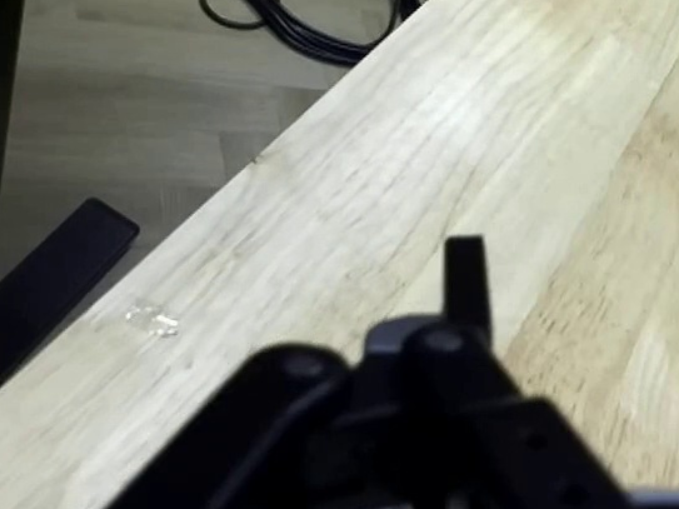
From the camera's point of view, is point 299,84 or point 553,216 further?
point 299,84

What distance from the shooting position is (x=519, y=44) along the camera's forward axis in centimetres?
51.1

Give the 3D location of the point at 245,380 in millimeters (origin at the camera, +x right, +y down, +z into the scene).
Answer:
(-11, 16, 119)

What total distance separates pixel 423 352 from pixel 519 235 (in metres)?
0.319

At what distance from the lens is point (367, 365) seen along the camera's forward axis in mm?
131

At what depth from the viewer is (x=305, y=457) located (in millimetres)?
110

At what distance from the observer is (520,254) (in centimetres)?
42.7

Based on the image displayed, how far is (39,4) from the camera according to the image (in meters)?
1.284

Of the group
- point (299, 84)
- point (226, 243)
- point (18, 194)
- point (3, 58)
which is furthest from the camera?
point (299, 84)

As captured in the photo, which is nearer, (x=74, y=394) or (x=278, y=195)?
(x=74, y=394)

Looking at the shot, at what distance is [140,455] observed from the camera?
32.3 centimetres

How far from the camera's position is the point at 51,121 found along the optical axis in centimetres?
119.5

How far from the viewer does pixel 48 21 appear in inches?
50.17

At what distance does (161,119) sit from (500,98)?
33.16 inches

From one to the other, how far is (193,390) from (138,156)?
912 mm

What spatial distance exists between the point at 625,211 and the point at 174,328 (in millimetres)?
246

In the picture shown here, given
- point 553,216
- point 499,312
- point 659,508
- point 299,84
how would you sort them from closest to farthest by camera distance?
point 659,508 → point 499,312 → point 553,216 → point 299,84

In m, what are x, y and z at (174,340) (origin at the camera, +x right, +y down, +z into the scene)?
(-0.059, 0.031, 0.348)

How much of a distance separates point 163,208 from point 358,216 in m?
0.813

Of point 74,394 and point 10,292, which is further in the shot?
point 10,292

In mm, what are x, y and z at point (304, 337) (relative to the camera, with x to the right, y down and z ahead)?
(-13, 32, 366)

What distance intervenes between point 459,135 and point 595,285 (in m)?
0.100

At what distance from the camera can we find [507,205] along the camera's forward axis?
17.38 inches
